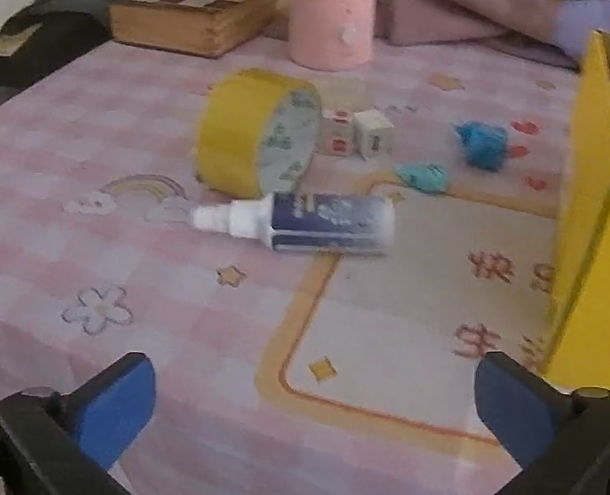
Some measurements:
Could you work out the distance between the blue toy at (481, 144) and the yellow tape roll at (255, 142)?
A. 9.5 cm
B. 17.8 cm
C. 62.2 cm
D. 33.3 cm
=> B
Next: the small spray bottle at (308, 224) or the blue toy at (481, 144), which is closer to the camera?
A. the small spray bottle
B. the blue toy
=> A
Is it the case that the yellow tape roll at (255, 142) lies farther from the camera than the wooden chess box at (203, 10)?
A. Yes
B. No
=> B
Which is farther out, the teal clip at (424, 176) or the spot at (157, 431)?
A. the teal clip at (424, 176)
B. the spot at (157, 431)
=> A
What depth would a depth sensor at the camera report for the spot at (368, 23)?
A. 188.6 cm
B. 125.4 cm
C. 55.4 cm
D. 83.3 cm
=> C
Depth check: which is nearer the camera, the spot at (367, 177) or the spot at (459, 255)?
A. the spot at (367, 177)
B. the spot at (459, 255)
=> B
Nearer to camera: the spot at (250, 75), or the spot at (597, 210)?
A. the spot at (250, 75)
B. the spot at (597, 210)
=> B
